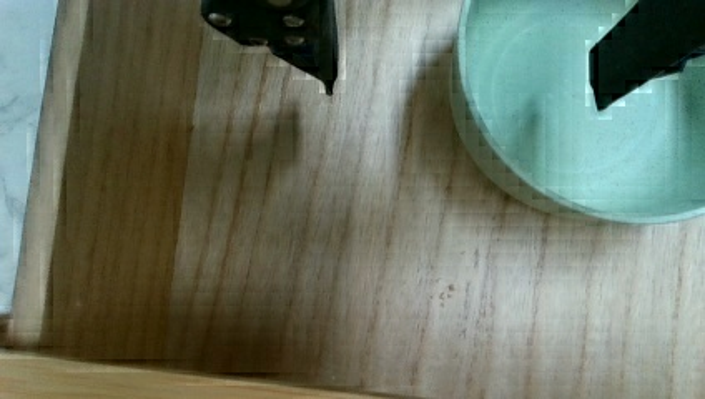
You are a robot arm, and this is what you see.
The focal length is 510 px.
From where this photo was taken, how far away is the bowl at pixel column 539, row 125 (cm)?
21.7
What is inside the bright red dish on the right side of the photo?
The dish is pale green, not red, and looks empty.
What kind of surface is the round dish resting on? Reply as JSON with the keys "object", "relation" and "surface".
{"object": "round dish", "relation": "on", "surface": "wooden surface"}
Taking the surface at column 93, row 167 as the closer one, how much farther is the surface at column 507, row 142 (cm)?
7.0
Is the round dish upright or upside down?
Upright
So how far is the surface at column 137, row 346 from the surface at column 147, row 296 (cm)?
1.8
